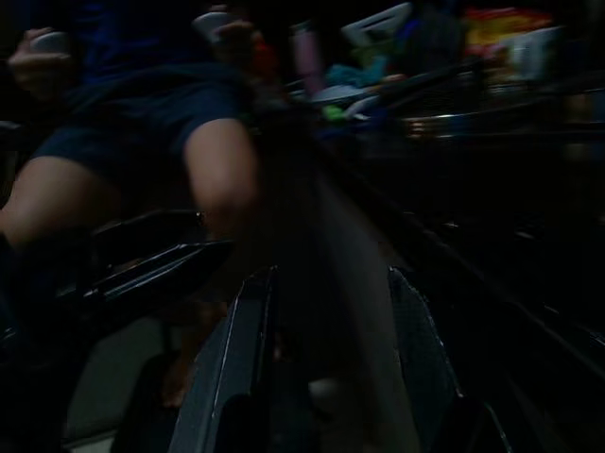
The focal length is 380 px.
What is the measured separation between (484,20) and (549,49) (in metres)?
0.156

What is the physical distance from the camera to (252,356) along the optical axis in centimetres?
7.4

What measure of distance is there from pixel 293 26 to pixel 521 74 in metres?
0.621

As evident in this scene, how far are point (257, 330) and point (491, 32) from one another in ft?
2.776

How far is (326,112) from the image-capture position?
2.450 ft

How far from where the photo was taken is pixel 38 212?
0.566 m

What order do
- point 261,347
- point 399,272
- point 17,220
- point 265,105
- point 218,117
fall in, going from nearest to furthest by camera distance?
point 261,347, point 399,272, point 17,220, point 218,117, point 265,105

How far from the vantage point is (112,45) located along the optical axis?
0.761 metres

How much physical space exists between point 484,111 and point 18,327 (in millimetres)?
501

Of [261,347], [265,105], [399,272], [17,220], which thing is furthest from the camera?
[265,105]

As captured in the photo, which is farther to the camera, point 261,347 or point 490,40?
point 490,40

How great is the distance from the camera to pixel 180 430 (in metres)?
0.063

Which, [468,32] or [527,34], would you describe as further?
[468,32]

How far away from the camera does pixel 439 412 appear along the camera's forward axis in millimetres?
72

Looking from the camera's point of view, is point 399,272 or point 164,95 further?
point 164,95

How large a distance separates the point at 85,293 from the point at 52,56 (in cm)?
65.3

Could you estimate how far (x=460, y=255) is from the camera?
0.657ft

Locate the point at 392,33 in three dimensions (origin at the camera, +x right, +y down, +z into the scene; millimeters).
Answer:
(230, -481, 997)

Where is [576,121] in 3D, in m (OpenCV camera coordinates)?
(0.273, -0.096, 0.383)

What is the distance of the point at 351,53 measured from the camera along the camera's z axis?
108.6 cm

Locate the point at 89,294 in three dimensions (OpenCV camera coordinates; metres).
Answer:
(-0.102, 0.037, 0.179)

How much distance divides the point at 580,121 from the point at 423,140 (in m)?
0.158

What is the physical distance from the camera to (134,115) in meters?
0.741
